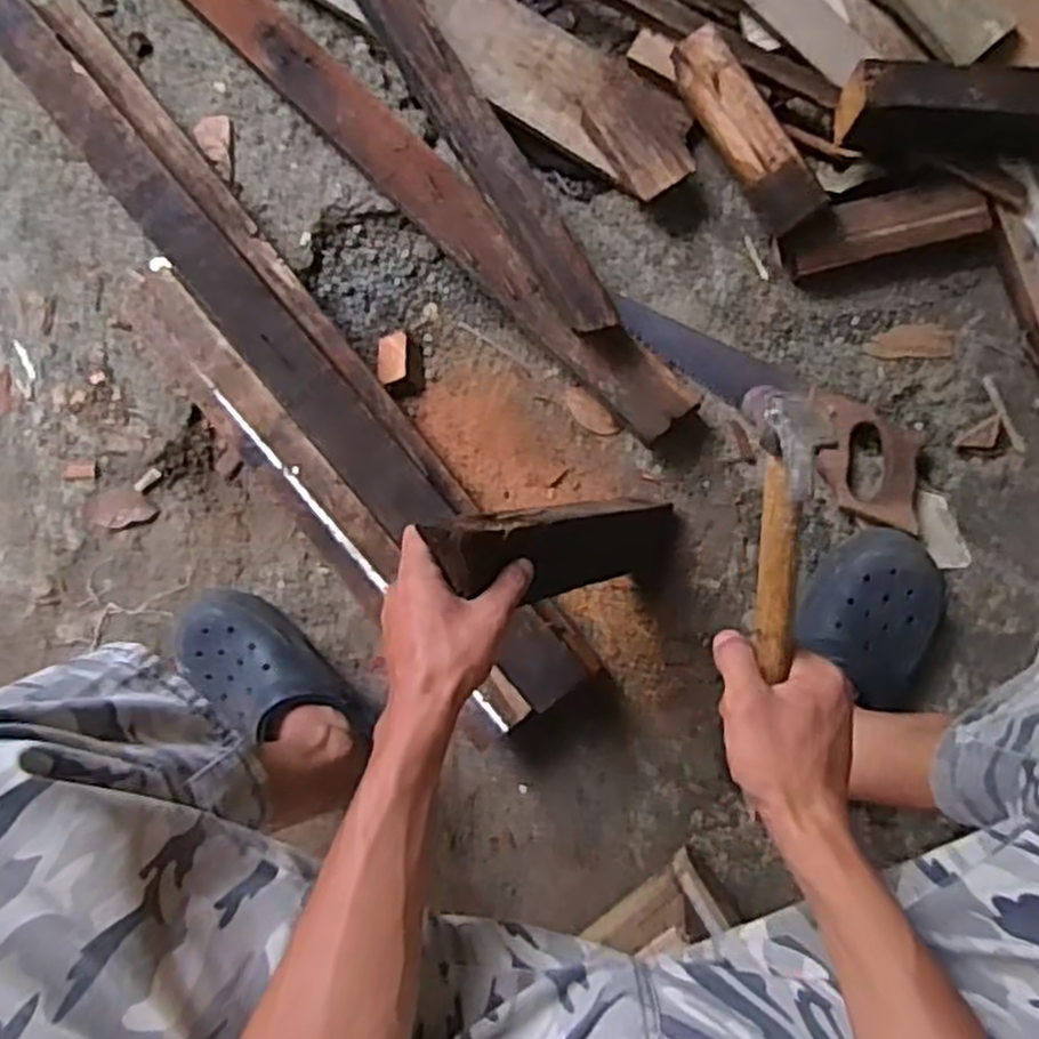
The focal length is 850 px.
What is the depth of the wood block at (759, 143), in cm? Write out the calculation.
Endpoints: (684, 38), (804, 221)
Real size: about 20.3 cm
Apparent size = sqrt((804 - 684)^2 + (221 - 38)^2) = 219 px
Distance = focal length * real size / apparent size = 850 * 20.3 / 219 = 78.8 cm
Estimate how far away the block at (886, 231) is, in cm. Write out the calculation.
Endpoints: (779, 251), (985, 200)
Real size: about 20.4 cm
Apparent size = sqrt((985 - 779)^2 + (251 - 200)^2) = 212 px
Distance = focal length * real size / apparent size = 850 * 20.4 / 212 = 81.8 cm
